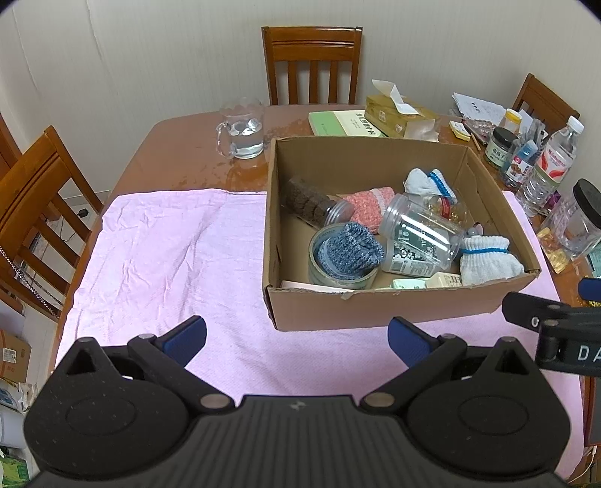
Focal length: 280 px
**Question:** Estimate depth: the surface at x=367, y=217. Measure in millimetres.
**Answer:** About 359 mm from the camera.

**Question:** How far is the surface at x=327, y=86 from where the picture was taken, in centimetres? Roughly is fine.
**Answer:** It's roughly 103 cm from the lens.

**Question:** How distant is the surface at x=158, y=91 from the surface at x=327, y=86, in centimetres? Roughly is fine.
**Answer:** The distance is about 76 cm.

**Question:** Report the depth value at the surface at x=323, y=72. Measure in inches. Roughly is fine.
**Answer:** That's 39 in.

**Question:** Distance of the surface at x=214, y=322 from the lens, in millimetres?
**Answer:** The depth is 310 mm.

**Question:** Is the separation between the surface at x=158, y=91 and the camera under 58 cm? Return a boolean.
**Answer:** False

